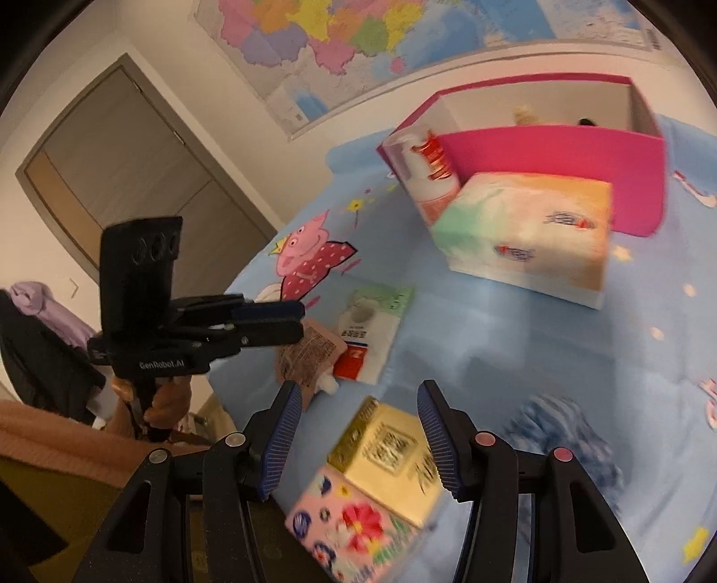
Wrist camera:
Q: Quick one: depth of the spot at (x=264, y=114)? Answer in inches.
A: 26.6
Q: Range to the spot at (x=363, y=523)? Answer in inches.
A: 4.5
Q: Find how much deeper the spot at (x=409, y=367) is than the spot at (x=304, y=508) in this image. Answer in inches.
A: 2.4
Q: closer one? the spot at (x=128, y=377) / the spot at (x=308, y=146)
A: spot at (x=128, y=377)
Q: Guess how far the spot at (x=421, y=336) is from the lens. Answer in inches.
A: 8.0
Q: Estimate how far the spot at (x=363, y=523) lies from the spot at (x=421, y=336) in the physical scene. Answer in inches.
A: 5.4
